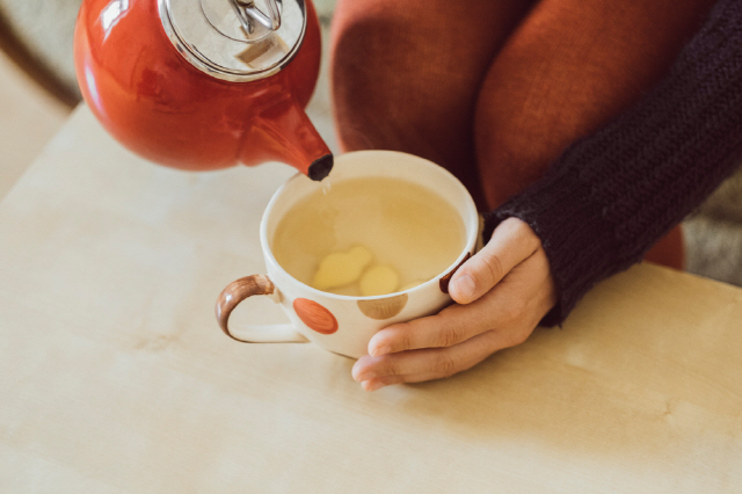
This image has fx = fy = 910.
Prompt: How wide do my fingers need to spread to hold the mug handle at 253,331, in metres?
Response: Roughly 0.032 m.

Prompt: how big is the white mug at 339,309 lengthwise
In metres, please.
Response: It's about 0.127 m long.

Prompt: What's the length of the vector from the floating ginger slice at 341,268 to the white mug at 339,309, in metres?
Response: I get 0.048 m.

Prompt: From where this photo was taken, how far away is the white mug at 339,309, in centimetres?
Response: Close to 41.6 cm.

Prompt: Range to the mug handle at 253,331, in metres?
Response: Roughly 0.453 m.

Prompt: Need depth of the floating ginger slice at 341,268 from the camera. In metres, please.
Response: I'd estimate 0.461 m.

